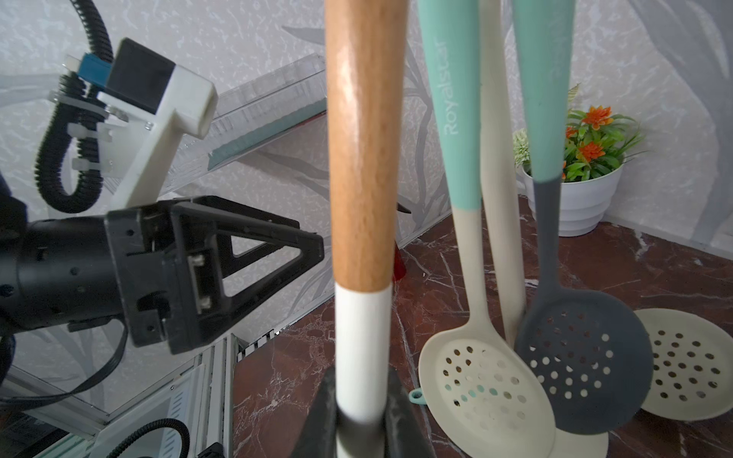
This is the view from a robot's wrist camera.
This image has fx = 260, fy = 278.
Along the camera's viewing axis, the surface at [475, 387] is 22 centimetres out.
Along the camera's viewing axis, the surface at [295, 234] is 15 centimetres out.
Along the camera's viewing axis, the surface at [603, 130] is 34 centimetres out.
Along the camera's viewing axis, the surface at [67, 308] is 13 centimetres out.
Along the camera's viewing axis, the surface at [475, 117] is 11 centimetres out.
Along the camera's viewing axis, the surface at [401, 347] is 41 centimetres out.
